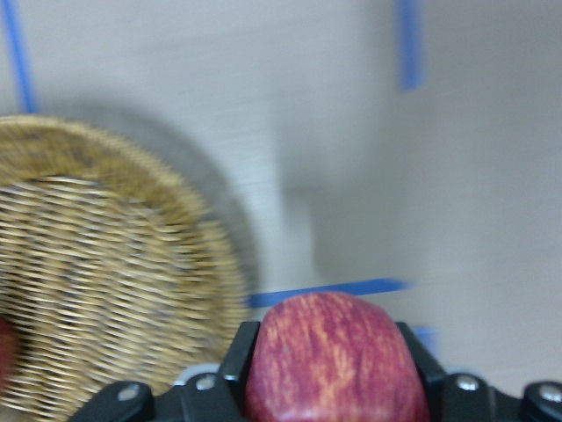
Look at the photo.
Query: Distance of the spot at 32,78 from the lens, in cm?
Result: Around 26.4 centimetres.
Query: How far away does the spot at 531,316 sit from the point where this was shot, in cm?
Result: Around 27.1 centimetres.
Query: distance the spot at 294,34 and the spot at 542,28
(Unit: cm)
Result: Around 15.1 centimetres.
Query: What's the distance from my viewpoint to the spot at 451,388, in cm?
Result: Around 10.7 centimetres.
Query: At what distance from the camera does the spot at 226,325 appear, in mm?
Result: Around 267 millimetres.
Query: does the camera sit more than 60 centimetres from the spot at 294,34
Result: No.
